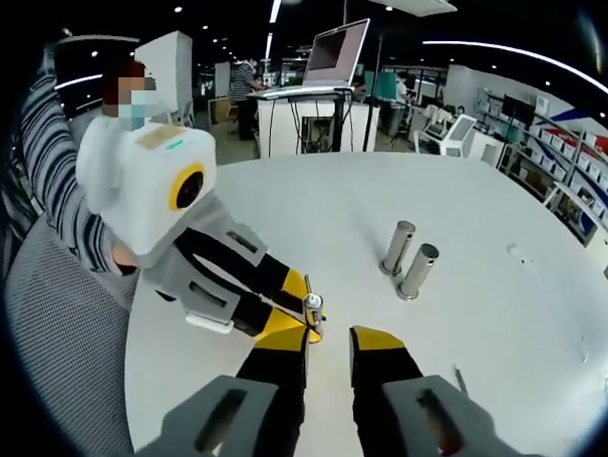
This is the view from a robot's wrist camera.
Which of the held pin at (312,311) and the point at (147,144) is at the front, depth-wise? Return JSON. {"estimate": "point at (147,144)"}
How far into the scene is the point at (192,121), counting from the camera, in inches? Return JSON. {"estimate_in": 130.8}
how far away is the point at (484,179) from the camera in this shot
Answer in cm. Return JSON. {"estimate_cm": 50.3}
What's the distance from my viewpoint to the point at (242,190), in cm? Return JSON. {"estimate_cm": 37.8}
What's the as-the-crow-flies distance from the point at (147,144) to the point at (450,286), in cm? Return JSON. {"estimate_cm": 30.2}
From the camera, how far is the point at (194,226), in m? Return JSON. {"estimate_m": 0.137}
